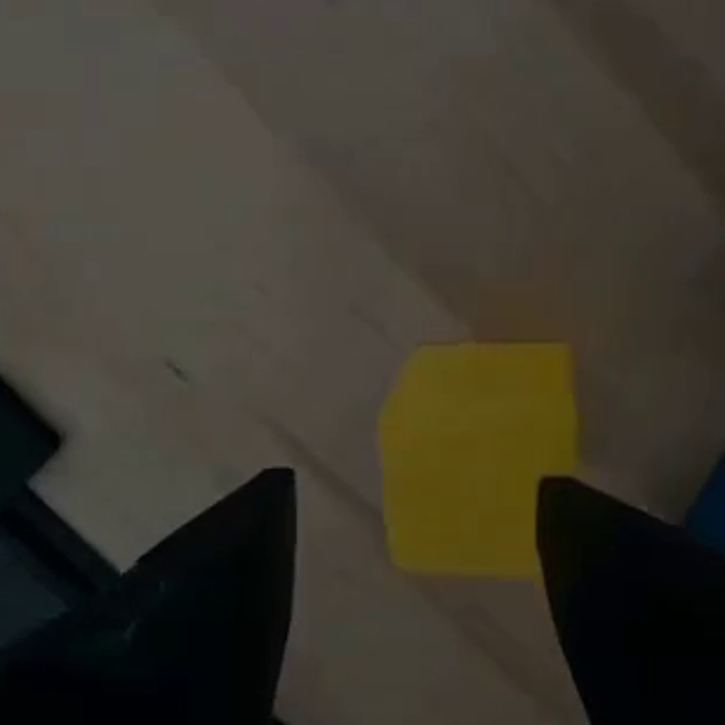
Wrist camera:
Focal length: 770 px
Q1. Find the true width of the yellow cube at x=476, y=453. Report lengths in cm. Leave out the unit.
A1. 3.1

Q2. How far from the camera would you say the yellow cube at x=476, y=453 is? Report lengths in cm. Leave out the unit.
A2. 12.2

